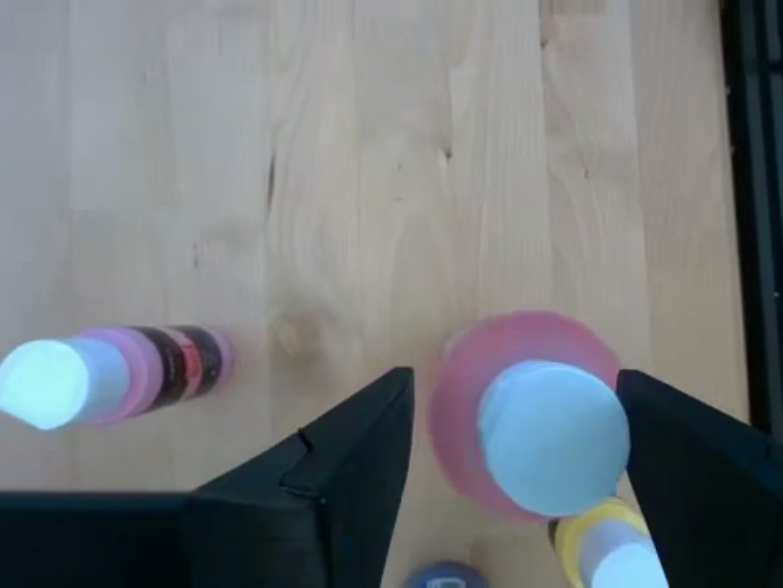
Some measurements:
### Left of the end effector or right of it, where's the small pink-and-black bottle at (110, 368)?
left

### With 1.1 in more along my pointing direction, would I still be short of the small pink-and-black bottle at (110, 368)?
yes

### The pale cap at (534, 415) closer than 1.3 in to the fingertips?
yes

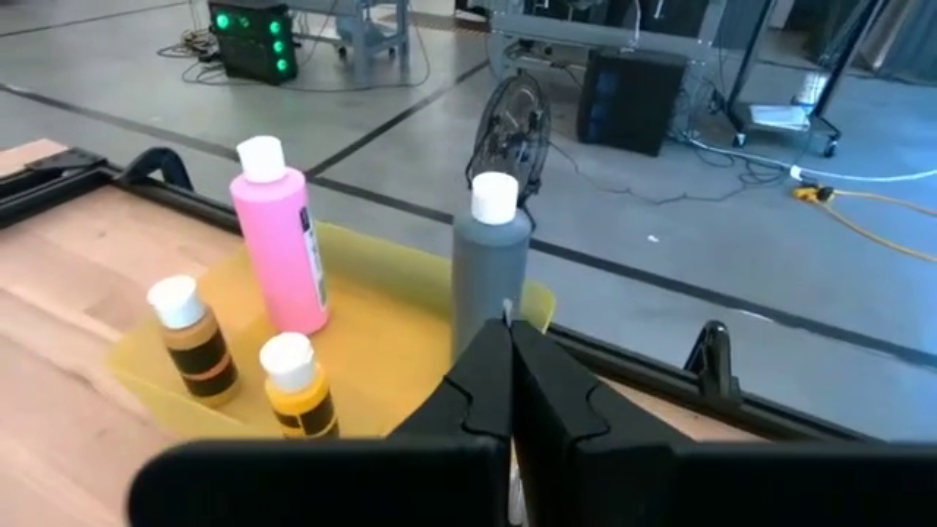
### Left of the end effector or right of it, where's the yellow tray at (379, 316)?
left

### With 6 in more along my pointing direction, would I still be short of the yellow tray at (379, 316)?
yes

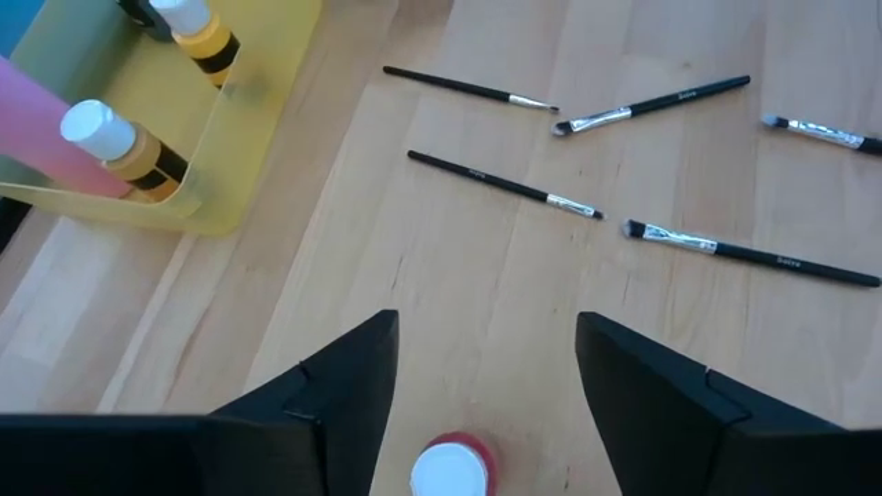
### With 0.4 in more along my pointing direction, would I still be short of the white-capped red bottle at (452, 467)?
yes

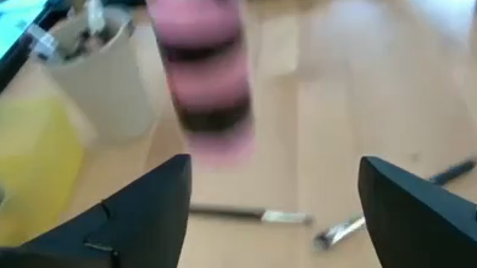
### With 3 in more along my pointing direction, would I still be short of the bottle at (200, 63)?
no

